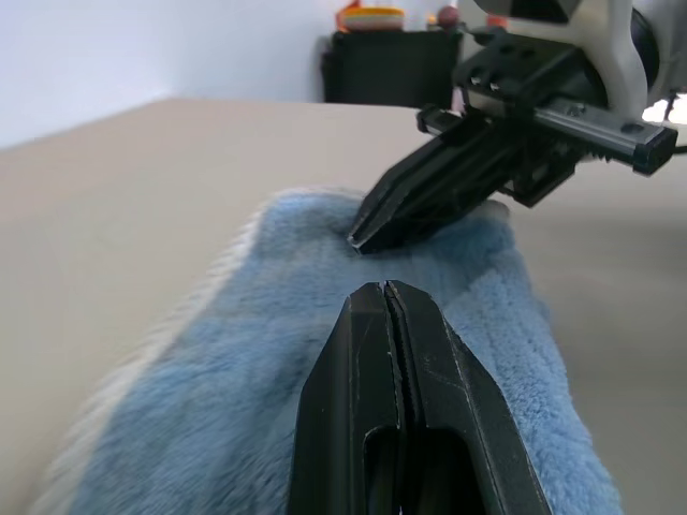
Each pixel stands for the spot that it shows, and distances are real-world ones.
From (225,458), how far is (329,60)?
1.08 meters

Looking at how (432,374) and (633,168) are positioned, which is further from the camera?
(633,168)

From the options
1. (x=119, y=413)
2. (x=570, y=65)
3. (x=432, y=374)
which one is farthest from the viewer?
(x=570, y=65)

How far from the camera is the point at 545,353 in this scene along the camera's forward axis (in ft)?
0.35

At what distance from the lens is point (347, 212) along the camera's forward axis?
0.584 ft

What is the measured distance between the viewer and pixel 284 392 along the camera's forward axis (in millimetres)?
100

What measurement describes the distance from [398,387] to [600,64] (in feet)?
0.47

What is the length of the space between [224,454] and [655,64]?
196 millimetres

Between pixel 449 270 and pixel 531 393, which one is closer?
pixel 531 393

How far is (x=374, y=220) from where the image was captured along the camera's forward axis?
0.16 metres

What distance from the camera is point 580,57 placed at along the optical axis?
0.469 ft

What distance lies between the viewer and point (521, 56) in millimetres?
152

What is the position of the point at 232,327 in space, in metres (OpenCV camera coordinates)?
(-0.033, 0.020, 0.127)

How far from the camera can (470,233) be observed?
0.566 ft

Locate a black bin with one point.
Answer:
(382, 65)

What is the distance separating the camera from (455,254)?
0.17m

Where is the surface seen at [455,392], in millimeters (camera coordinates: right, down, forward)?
(16, 20, 62)

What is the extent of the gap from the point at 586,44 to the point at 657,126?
0.04 metres
